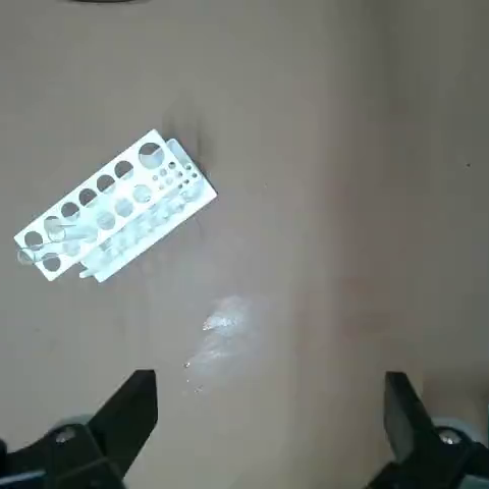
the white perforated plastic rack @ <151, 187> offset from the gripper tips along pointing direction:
326 mm
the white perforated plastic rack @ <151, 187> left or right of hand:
left
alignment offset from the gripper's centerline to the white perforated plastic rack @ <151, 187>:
left 168 mm, then up 84 mm
